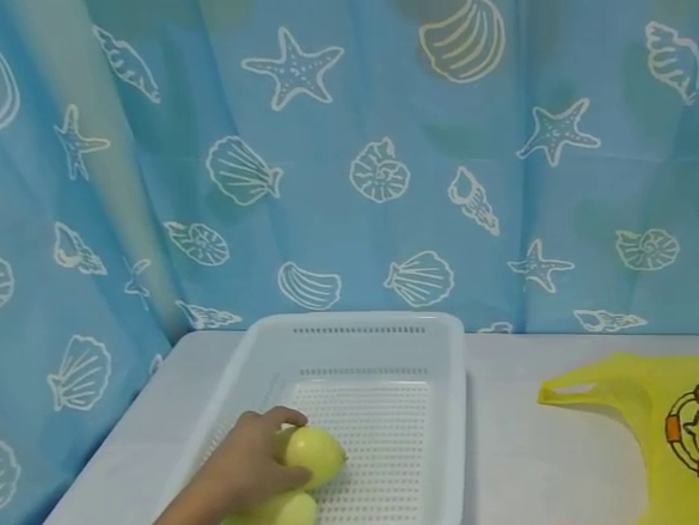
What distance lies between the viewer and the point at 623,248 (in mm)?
720

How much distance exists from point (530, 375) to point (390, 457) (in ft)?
0.782

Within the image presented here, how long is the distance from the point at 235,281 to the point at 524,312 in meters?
0.413

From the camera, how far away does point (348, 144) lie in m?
0.730

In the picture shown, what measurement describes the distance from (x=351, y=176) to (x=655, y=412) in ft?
1.549

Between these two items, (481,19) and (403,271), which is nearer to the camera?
(481,19)

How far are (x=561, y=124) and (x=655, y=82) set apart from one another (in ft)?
0.365

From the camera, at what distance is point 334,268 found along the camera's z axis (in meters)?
0.837

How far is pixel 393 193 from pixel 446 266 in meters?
0.133

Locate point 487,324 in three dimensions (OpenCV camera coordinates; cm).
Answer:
(19.9, 10.0, 84.1)

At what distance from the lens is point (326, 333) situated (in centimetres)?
76.8

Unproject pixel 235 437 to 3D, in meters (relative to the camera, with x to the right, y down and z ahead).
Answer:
(-0.101, 0.176, 0.559)

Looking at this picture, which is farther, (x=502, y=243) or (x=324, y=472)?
(x=502, y=243)

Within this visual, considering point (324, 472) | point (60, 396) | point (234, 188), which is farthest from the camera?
point (234, 188)

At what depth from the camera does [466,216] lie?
75.0 cm

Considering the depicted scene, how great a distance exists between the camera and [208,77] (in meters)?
0.706

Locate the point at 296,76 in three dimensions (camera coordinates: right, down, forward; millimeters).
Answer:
(-54, -222, 684)

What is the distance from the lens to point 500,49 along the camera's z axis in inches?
24.44

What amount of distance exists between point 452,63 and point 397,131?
0.110 meters

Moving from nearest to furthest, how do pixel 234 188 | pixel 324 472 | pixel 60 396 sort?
pixel 324 472 → pixel 60 396 → pixel 234 188

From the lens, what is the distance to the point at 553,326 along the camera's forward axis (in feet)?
2.710

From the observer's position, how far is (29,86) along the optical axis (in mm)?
682
